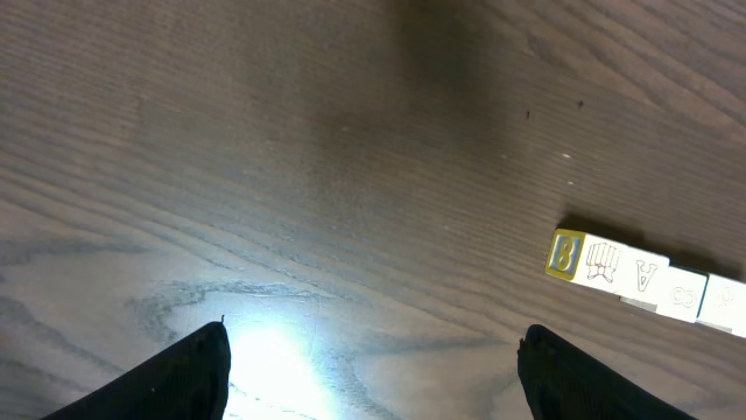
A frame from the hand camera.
Looking at the gripper, is the block at (724, 301) off to its left or its right?
Right
What is the forward (approach-axis) distance from the jaw tips to the block at (724, 301)?
11.8 cm
